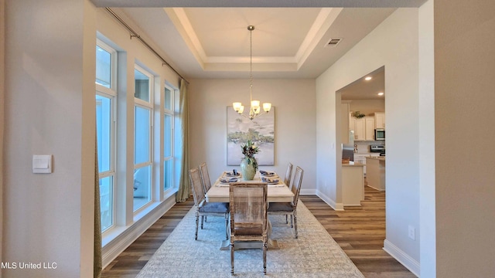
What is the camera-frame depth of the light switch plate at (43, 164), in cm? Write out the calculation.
Edge pixels: (32, 164), (52, 164)
Physical size across the view ≈ 14.1 cm
Size in pixels = 52 - 32 = 20 px
Focal length ≈ 210 px
Depth = focal length · physical size / size in pixels = 210 · 14.1 / 20 = 148.1 cm
